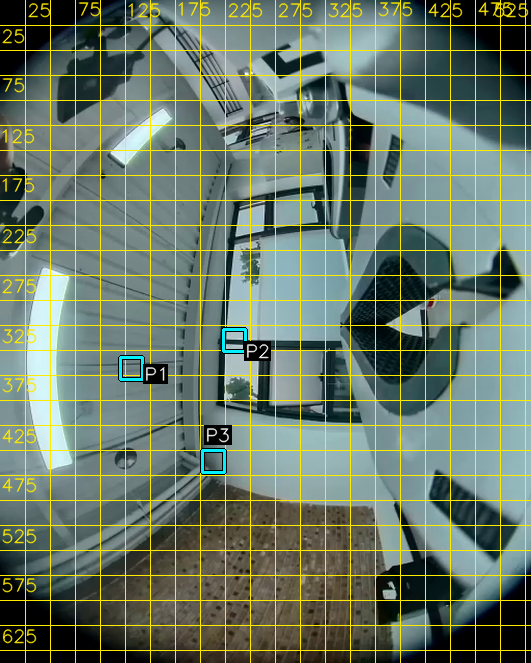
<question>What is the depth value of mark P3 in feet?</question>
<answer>5.8 ft</answer>
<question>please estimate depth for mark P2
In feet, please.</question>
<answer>7.1 ft</answer>
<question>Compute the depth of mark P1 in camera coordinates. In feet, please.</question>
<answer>4.0 ft</answer>
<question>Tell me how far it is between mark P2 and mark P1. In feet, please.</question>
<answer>4.3 ft</answer>
